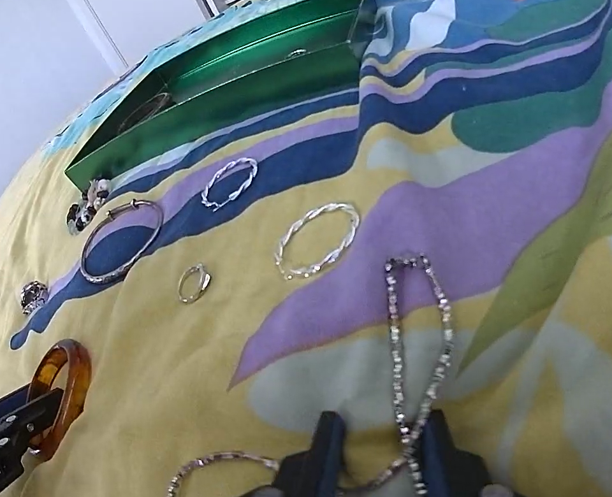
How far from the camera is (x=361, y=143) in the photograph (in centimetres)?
17.8

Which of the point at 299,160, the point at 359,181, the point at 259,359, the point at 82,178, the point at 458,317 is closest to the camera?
the point at 458,317

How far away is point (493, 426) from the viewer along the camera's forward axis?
0.273 ft

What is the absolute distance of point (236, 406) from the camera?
0.396 ft

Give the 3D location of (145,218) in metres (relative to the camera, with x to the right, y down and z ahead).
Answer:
(-0.111, -0.024, 0.253)

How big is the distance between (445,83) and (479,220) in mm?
103

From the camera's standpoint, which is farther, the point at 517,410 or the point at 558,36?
the point at 558,36

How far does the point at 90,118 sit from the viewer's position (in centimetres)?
65.4

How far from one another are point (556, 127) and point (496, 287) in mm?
87

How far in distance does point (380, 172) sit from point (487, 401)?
0.099m

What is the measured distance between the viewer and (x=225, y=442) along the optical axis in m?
0.114

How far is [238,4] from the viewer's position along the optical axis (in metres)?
0.885

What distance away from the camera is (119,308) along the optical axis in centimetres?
20.2

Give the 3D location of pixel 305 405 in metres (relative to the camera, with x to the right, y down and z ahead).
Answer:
(-0.001, 0.046, 0.109)

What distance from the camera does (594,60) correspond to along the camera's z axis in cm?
14.4

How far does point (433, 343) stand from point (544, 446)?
0.043 meters

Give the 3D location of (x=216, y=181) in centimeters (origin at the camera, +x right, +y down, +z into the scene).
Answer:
(-5.6, -4.2, 23.8)

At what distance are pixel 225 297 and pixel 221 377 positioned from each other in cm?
4.1

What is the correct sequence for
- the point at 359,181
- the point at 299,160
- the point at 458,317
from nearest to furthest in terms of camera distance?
the point at 458,317 < the point at 359,181 < the point at 299,160

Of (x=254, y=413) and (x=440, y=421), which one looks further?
(x=254, y=413)

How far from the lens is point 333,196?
17.7cm

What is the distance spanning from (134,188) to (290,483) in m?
0.271

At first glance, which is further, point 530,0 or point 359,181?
point 530,0
